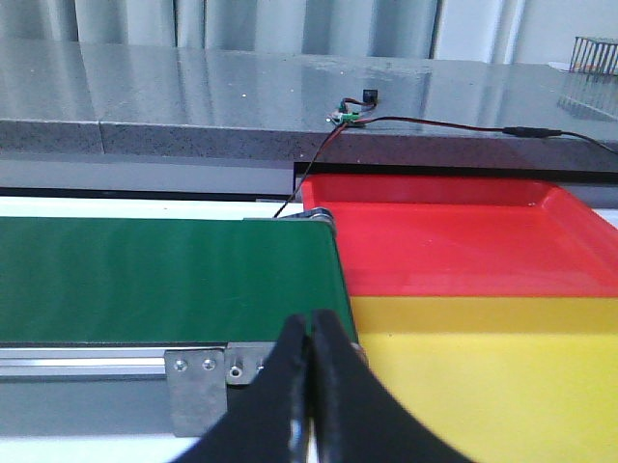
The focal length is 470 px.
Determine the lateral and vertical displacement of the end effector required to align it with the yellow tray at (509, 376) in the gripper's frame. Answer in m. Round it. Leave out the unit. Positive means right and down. (0.14, 0.16)
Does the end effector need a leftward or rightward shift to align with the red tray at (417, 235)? right
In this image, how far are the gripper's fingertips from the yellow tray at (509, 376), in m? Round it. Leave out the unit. 0.28
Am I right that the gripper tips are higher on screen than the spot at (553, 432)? yes
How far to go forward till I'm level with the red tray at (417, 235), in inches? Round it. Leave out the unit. 15
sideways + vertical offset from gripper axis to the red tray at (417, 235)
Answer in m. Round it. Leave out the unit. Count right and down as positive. (0.12, 0.13)
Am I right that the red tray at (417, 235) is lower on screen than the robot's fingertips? no
